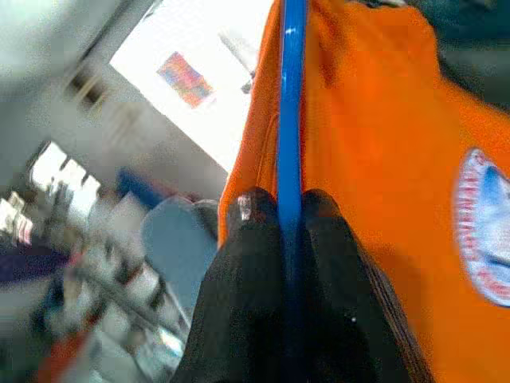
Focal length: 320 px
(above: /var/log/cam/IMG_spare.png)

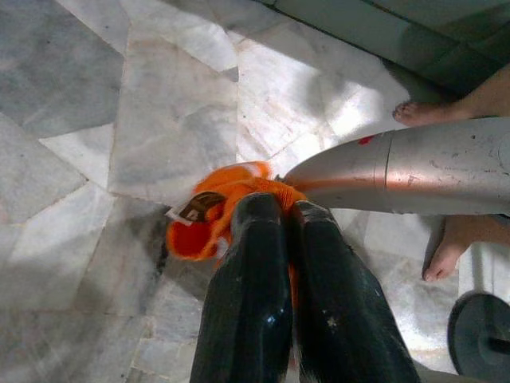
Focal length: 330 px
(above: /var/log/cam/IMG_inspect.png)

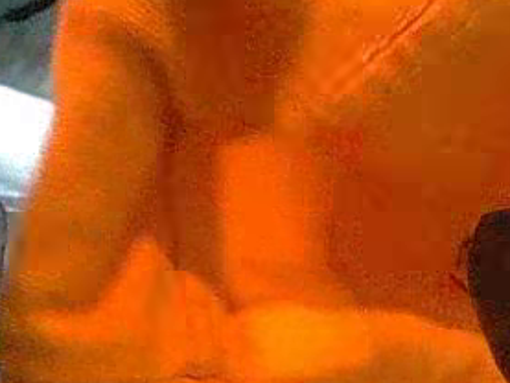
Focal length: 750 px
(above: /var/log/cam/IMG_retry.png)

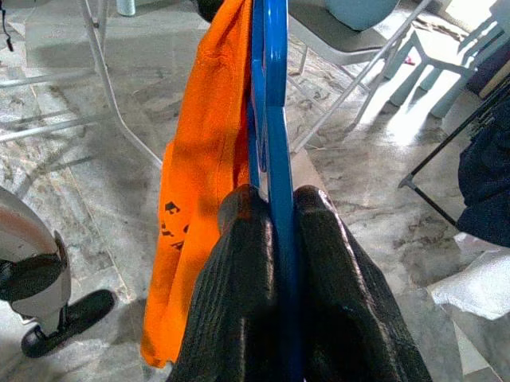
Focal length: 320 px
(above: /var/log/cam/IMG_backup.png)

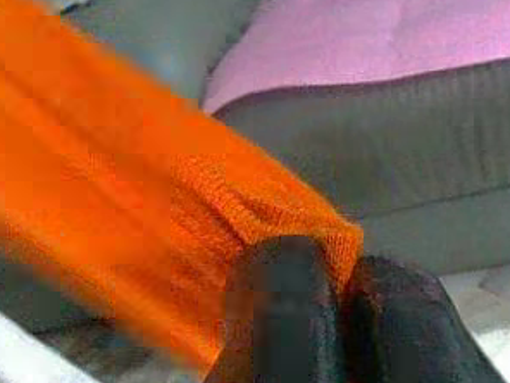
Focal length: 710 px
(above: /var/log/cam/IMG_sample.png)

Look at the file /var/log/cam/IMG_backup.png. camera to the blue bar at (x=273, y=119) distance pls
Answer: 8.6 cm
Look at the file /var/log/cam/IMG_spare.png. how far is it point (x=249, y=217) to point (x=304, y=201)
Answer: 2.0 cm
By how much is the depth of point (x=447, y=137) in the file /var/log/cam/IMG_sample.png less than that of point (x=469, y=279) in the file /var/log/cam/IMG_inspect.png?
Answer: 24.3 cm
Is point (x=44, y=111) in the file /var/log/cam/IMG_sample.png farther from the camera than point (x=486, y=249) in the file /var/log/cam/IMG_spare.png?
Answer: Nope
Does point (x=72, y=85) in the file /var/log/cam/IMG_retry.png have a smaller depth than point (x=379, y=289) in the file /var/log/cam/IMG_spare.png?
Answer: Nope
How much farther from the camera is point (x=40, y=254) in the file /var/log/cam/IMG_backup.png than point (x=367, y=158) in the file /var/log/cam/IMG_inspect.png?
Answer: 6.0 cm
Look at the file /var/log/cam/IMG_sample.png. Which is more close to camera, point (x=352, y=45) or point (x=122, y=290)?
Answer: Point (x=122, y=290)
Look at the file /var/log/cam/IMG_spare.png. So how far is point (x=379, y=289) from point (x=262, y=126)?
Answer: 6.8 cm
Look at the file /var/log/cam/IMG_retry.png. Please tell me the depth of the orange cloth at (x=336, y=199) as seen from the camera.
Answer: 11.4 cm
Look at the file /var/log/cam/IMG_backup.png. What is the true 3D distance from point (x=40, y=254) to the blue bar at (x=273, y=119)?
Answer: 43.9 cm
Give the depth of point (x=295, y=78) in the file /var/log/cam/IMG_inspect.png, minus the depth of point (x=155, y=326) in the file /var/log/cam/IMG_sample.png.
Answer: 84.4 cm
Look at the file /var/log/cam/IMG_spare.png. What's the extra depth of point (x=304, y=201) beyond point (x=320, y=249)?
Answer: 2.3 cm
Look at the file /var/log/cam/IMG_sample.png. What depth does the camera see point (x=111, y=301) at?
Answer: 11.0 cm
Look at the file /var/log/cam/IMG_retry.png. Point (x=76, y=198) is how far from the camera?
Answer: 8.7 cm
